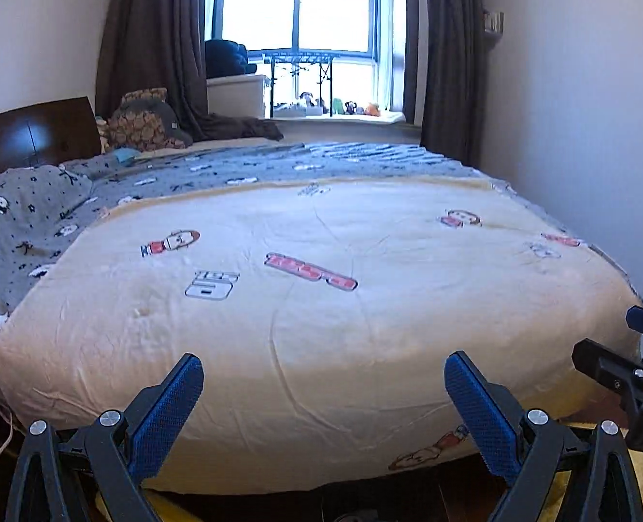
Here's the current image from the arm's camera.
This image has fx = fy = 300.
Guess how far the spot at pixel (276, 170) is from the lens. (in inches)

35.4 inches

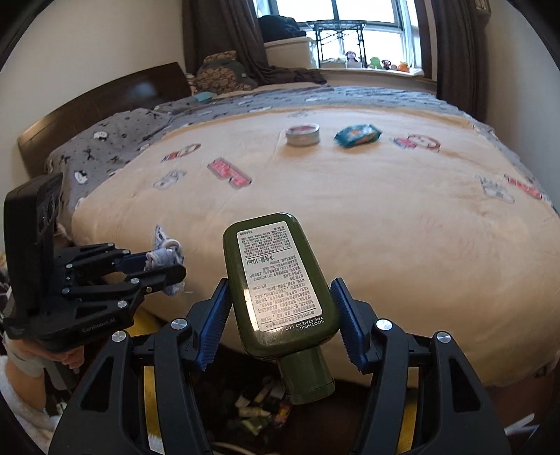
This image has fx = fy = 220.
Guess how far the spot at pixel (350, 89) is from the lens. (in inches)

36.8 inches

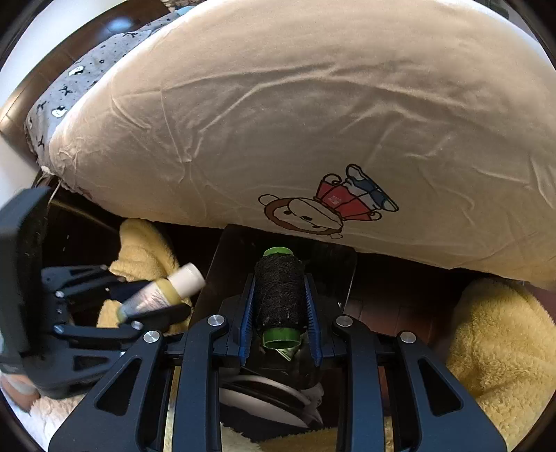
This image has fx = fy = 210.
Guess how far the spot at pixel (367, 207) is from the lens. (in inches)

5.6 inches

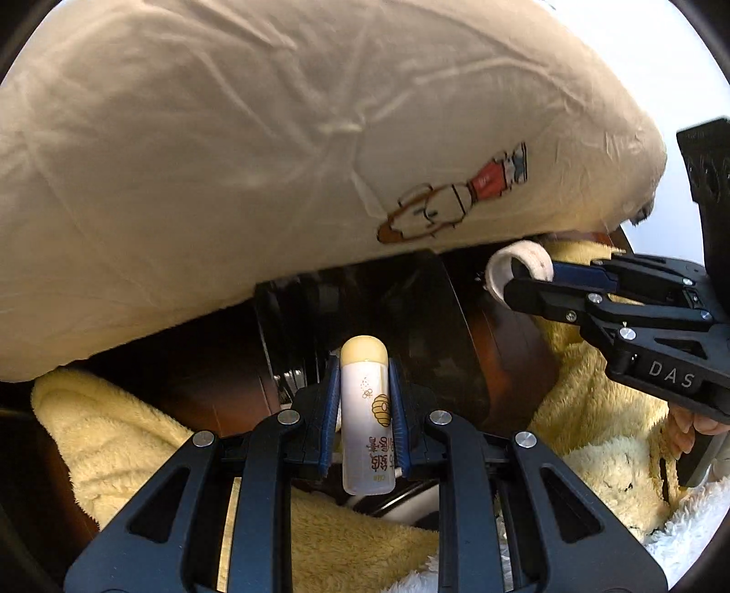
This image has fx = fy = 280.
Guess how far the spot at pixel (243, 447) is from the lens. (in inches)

2.7 inches

